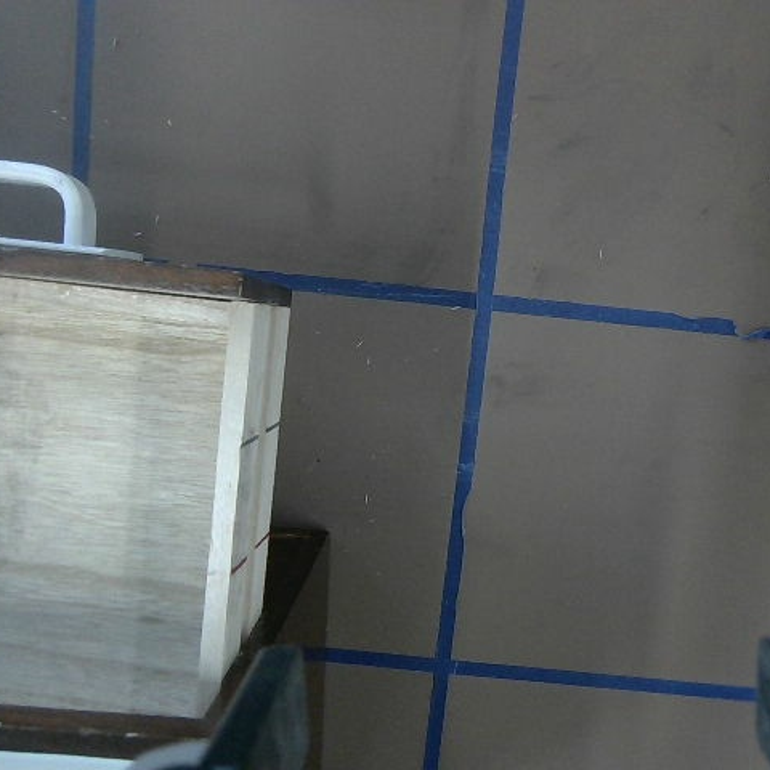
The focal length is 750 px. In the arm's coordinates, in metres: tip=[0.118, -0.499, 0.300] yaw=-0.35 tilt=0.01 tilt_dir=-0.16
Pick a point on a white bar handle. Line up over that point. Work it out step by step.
White bar handle: at (79, 209)
Spot straight below the gripper: (488, 431)
Error right in the image ≈ -0.165 m
Error up in the image ≈ 0.117 m
Image right, in the arm's axes = (cos(yaw), sin(yaw)) = (cos(-0.35), sin(-0.35)) = (0.939, -0.343)
Image up, in the arm's axes = (-sin(yaw), cos(yaw)) = (0.343, 0.939)
Move = error right · image right + error up · image up = -0.165 · (0.939, -0.343) + 0.117 · (0.343, 0.939) = (-0.115, 0.166) m
Goal = tip + move = (0.118, -0.499) + (-0.115, 0.166) = (0.003, -0.333) m
Distance to move = √((-0.115)² + 0.166²) = 0.202 m
Lined up before the move (within 0.02 m)? 0.202 ≥ 0.02, so no
